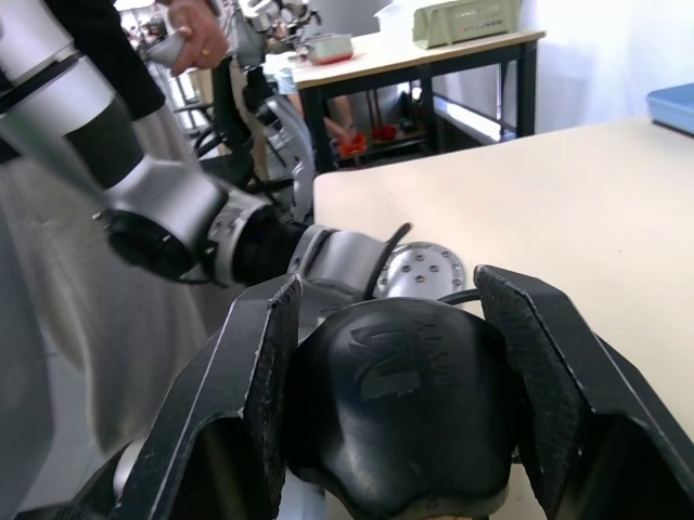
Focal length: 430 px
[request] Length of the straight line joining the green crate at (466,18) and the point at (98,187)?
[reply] 128.7 centimetres.
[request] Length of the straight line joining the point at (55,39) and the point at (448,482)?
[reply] 31.6 centimetres.
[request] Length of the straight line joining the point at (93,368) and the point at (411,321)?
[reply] 69.3 centimetres.
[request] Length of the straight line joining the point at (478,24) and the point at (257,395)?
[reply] 145.4 centimetres.
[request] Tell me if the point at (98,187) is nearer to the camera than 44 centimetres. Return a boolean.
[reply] True
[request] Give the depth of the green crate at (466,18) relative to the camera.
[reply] 125.6 centimetres.
